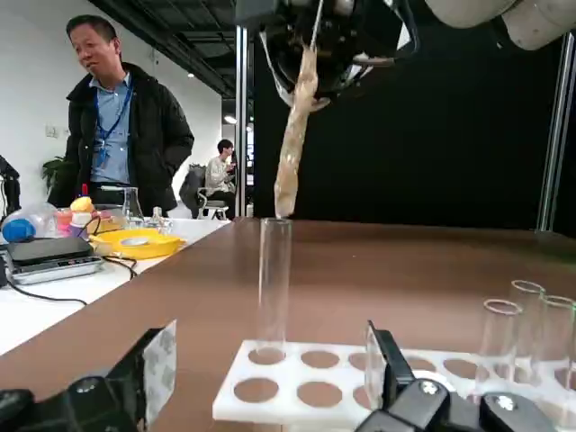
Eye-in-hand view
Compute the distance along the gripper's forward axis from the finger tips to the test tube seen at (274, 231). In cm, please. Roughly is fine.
6 centimeters.

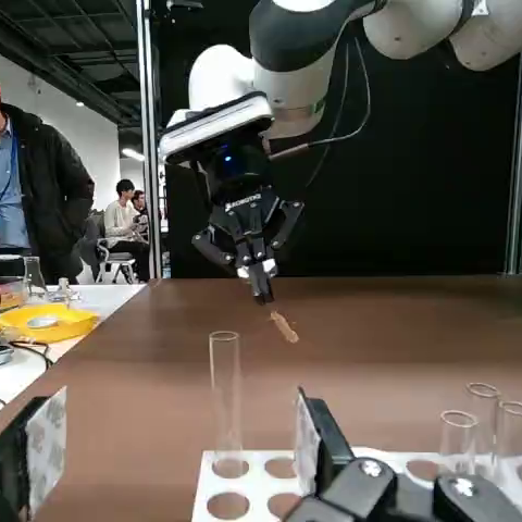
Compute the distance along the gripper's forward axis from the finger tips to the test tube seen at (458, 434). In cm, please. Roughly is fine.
4 centimeters.

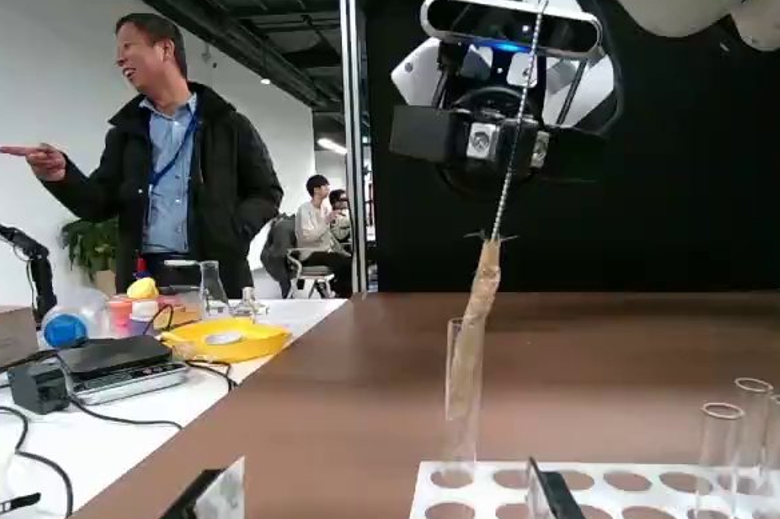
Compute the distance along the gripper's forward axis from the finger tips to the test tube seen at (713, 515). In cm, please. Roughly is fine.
7 centimeters.

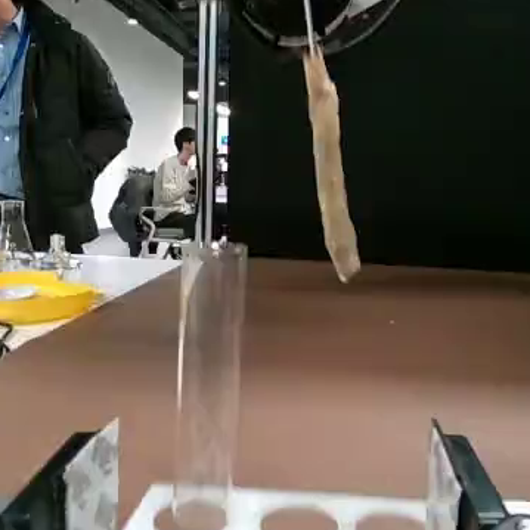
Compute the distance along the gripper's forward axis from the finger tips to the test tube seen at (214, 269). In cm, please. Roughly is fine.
2 centimeters.

